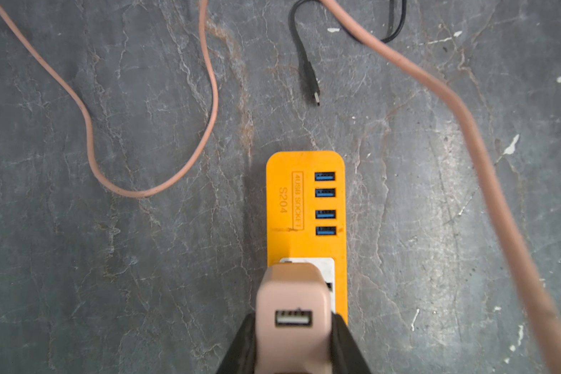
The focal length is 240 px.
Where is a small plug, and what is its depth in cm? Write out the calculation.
Position in the image: (312, 83)
Endpoints: (306, 60), (318, 105)
Size in the image = sqrt((318 - 306)^2 + (105 - 60)^2) = 47 px
Physical size ≈ 3.3 cm
Depth = focal length * physical size / size in the image = 240 * 3.3 / 47 = 16.9 cm
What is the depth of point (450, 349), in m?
0.172
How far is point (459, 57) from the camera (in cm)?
17.3
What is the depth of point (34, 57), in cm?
18.8
